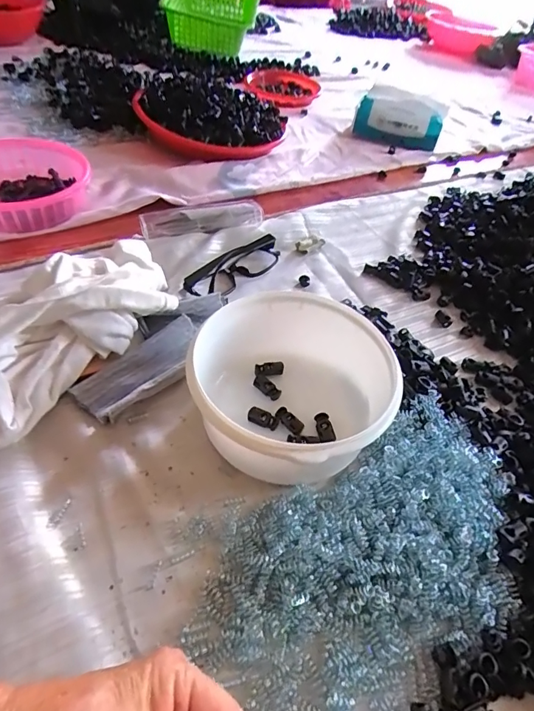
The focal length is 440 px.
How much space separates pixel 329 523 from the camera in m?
0.315

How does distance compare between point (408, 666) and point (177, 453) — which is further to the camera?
point (177, 453)

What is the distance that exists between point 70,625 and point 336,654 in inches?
6.46

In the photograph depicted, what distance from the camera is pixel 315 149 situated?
80.1cm

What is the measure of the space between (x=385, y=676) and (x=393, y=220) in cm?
55.6

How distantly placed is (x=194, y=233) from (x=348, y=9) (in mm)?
2295

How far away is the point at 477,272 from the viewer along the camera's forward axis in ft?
1.705

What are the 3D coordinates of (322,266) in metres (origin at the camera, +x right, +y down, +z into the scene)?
(0.069, -0.111, 0.550)

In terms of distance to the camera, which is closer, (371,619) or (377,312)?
(371,619)

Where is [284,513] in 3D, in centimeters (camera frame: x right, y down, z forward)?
(1.3, 11.5, 32.0)

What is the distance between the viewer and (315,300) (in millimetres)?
391

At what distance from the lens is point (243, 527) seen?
0.317 metres

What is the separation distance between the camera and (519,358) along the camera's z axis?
458 millimetres

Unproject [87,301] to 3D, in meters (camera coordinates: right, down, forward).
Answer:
(-0.155, -0.047, 0.382)

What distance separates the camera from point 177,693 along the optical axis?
21.0 cm

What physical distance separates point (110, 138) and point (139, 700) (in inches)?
34.28

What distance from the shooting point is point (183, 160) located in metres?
0.714

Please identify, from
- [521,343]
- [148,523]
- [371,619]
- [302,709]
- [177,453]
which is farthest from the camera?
[521,343]

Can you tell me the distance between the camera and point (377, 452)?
0.359 metres

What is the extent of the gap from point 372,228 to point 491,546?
0.448 m

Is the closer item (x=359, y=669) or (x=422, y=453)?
(x=359, y=669)

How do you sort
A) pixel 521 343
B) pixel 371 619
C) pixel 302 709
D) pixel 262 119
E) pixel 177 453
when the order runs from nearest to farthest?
pixel 302 709 → pixel 371 619 → pixel 177 453 → pixel 521 343 → pixel 262 119

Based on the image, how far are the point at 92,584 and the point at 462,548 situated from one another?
251 mm
